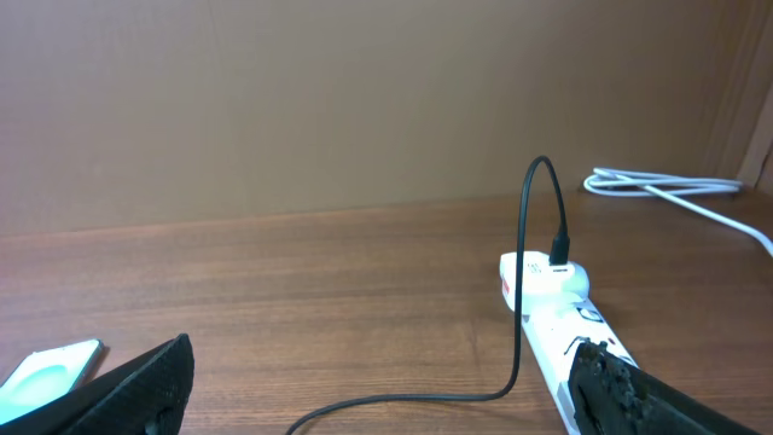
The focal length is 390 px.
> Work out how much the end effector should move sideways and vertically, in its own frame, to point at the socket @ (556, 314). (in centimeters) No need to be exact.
Right by 15 cm / down by 14 cm
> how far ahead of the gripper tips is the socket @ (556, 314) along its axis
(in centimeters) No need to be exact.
20 cm
